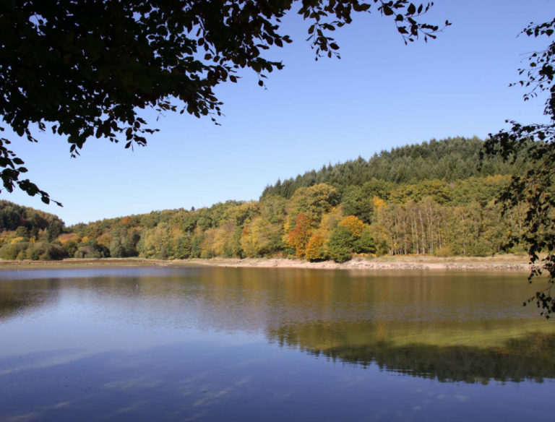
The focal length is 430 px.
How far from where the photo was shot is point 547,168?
226 inches

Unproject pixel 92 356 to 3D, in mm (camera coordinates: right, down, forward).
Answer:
(-5745, 4513, 13336)

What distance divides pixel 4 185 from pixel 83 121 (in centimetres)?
99

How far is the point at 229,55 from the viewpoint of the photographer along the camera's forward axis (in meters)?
4.91

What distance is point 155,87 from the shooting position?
4336 mm

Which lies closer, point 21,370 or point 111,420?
point 111,420

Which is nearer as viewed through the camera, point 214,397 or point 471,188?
point 214,397

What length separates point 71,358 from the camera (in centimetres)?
1310

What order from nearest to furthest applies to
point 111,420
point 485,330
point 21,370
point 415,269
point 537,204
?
1. point 537,204
2. point 111,420
3. point 21,370
4. point 485,330
5. point 415,269

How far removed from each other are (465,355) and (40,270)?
249 feet

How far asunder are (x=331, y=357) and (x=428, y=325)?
653 cm

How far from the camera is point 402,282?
3688 cm

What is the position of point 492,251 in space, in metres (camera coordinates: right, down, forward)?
(30.51, 5.69, 61.06)

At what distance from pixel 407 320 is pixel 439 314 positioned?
7.65 ft

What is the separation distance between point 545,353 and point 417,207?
202ft

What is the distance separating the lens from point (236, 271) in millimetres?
62281

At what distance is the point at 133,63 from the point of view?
330 centimetres

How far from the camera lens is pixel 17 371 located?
11555 mm

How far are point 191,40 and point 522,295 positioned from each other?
26.5 m

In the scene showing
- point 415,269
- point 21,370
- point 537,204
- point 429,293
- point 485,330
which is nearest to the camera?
point 537,204

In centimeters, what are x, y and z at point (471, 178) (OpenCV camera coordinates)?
(3551, -602, 7875)

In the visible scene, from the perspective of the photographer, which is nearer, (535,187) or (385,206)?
(535,187)

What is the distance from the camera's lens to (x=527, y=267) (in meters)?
52.9
